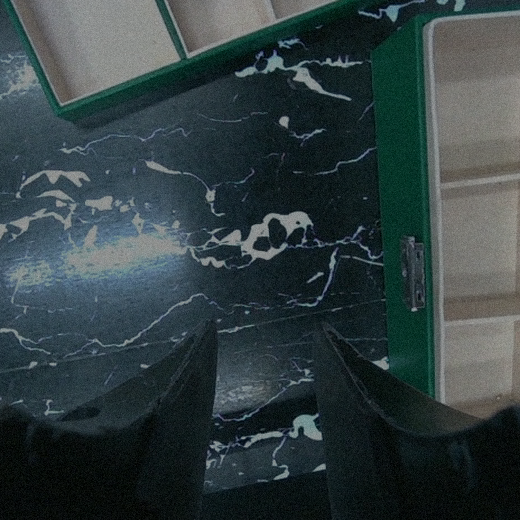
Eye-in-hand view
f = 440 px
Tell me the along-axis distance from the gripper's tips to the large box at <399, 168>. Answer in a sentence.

In the pointing direction, the distance still to close between the jaws and the large box at <399, 168> is 10.4 centimetres.

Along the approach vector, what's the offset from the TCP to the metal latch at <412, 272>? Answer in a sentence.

Counting only the direction the gripper points, the metal latch at <412, 272> is ahead of the jaw tips by 5.4 centimetres.

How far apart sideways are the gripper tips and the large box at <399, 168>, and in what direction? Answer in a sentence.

To be in line with the large box at <399, 168>, the fingertips should slide 6.9 centimetres to the right.

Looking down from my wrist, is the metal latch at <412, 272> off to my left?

No

